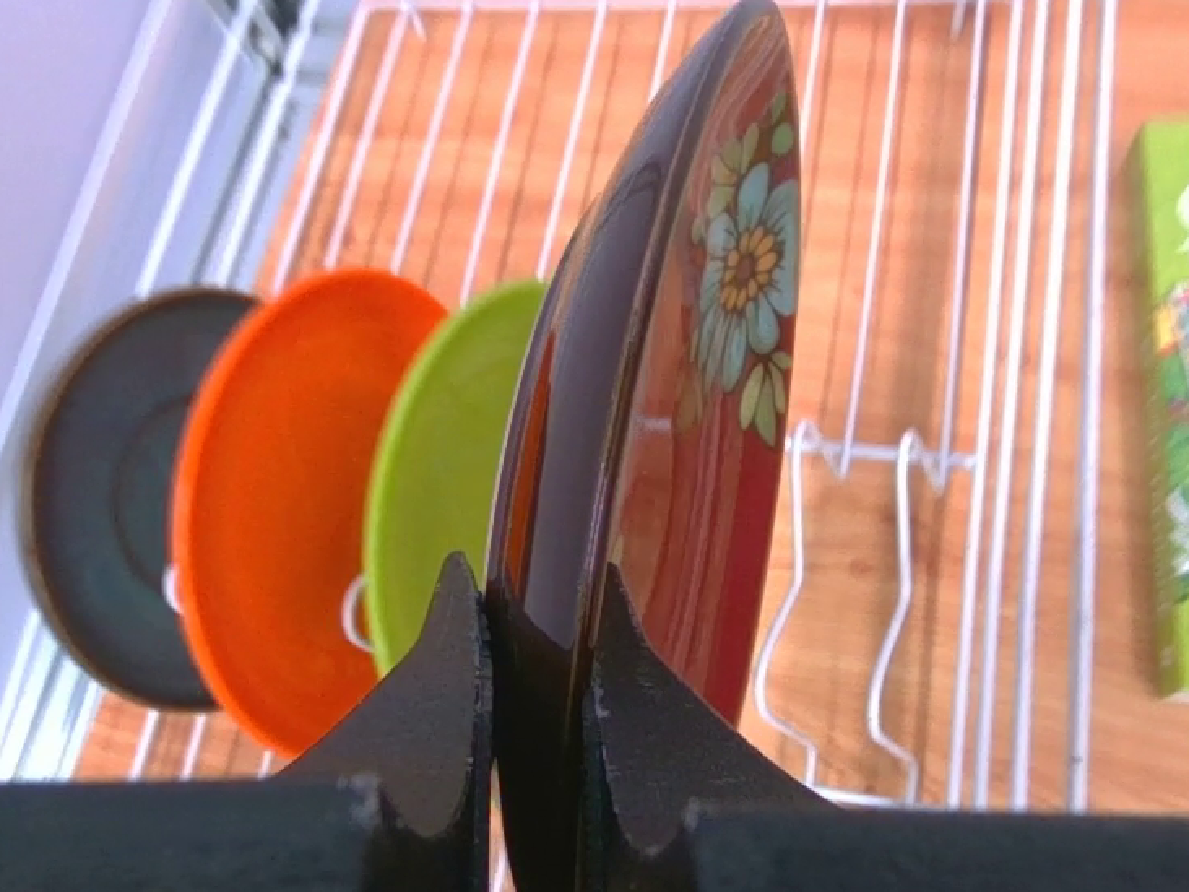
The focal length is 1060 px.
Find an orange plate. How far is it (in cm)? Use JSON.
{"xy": [296, 397], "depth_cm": 30.0}
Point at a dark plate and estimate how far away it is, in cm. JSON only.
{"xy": [108, 429], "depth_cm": 30.9}
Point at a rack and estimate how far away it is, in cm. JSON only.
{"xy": [476, 56], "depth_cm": 47.6}
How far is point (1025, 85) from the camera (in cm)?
40.5
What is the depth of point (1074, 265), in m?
0.378
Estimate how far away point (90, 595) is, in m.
0.306
